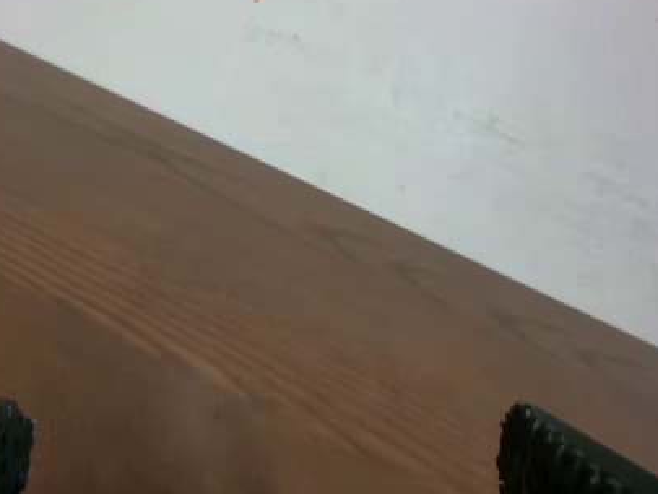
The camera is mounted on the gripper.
Operator: Between the spot at 624,195 and the spot at 439,329, which is at greater depth?
Robot: The spot at 624,195 is further away.
Operator: Measure how far the spot at 624,195 and the spot at 72,34 are from each other.
Robot: Best guess: 608 mm.
Operator: Hey, which is nearer the camera, the spot at 127,298 or the spot at 72,34?
Robot: It looks like the spot at 127,298 is nearer.
Operator: What's the distance to the spot at 483,454 from the camera position?
Robot: Its depth is about 370 mm.
Operator: Which is further into the scene, the spot at 497,340 or the spot at 653,272?
Robot: Looks like the spot at 653,272.
Operator: how far is the spot at 439,329 from the spot at 483,454 in real life
Robot: ~125 mm
Operator: Determine the distance from the spot at 497,340 to the spot at 127,298.
Robot: 334 mm or so.
